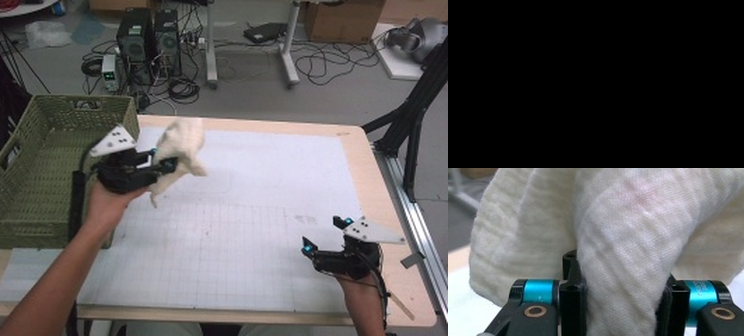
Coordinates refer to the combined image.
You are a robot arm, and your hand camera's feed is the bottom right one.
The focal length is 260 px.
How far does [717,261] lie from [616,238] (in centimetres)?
5.5

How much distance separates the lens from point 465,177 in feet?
7.274

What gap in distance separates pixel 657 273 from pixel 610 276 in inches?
0.53

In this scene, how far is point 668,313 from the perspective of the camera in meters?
0.076

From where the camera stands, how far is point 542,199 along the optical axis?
106 millimetres

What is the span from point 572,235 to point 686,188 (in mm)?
49

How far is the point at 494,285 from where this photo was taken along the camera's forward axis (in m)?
0.124

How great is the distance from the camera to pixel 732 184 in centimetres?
8.6

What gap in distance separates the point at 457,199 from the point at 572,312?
6.555ft

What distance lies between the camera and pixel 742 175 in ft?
0.282

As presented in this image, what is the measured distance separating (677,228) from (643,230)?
0.036 feet

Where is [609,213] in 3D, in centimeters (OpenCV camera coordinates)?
(0.4, -1.2, 8.1)

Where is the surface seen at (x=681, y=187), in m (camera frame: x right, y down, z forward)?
(0.026, -0.020, 0.081)

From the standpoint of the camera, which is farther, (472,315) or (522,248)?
(472,315)

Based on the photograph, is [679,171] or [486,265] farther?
[486,265]

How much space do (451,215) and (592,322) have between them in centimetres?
190.5

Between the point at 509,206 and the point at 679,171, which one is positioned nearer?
the point at 679,171

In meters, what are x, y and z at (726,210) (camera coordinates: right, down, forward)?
(0.046, -0.015, 0.094)

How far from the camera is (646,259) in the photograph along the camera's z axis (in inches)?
2.97

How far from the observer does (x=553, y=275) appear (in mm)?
119

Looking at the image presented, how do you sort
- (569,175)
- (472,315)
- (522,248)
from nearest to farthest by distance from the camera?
(569,175) < (522,248) < (472,315)

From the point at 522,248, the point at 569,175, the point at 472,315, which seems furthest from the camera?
the point at 472,315

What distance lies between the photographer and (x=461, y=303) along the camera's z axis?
33.1cm
